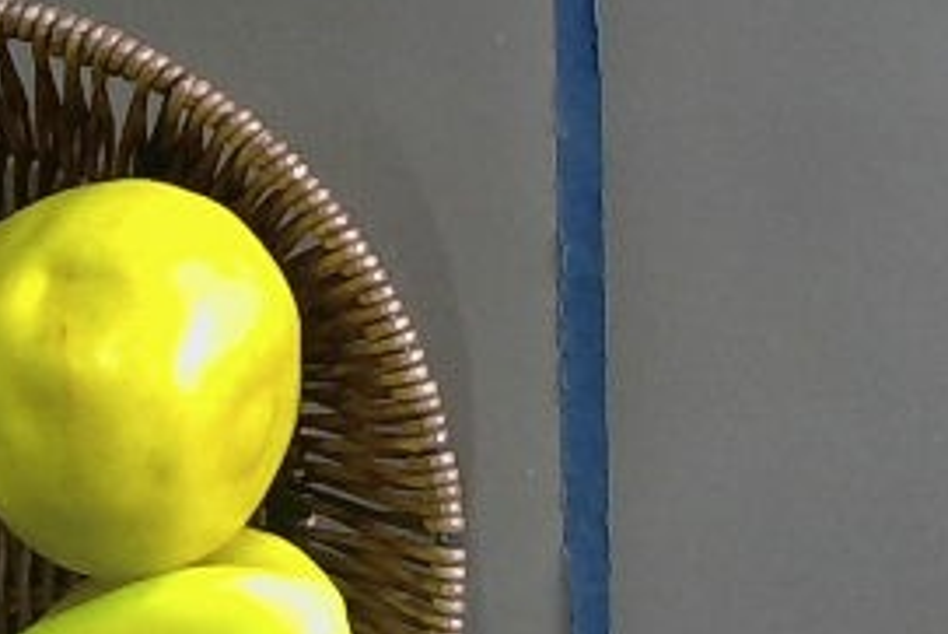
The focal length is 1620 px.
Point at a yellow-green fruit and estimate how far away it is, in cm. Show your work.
Location: (96, 348)
Edge pixels: (33, 205), (205, 550)
Span in the image = sqrt((205 - 33)^2 + (550 - 205)^2) = 385 px
Actual span ≈ 7.2 cm
Depth = focal length * actual span / span in the image = 1620 * 7.2 / 385 = 30.3 cm
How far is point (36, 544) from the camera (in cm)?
29.8
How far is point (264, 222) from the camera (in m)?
0.330
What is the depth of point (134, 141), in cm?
33.9
